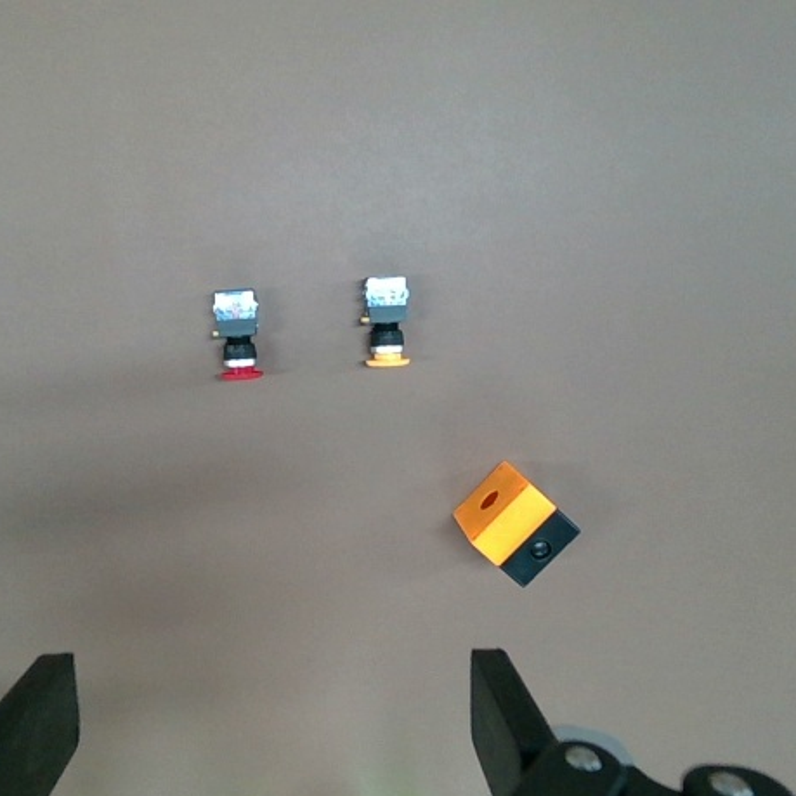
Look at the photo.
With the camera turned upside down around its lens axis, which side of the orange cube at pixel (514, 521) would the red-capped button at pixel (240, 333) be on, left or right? right
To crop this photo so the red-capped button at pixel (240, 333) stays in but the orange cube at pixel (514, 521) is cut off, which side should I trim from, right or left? right
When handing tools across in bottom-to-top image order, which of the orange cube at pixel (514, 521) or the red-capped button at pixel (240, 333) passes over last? the red-capped button
